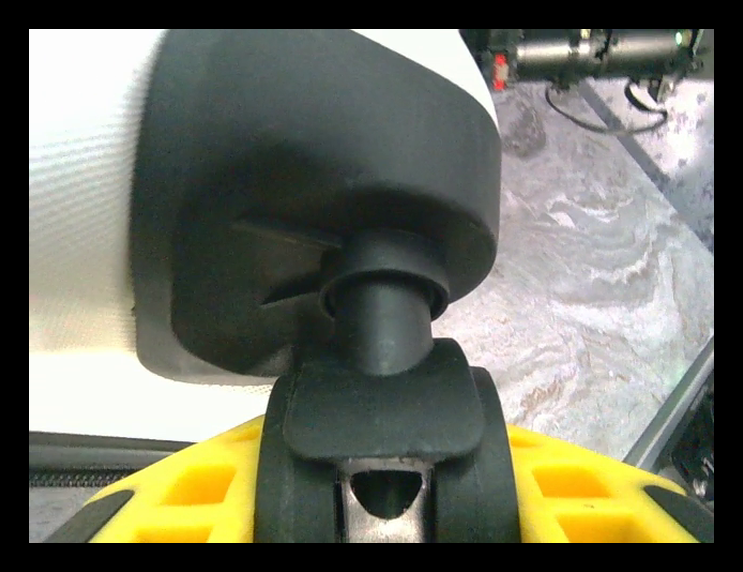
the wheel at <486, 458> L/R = Right.
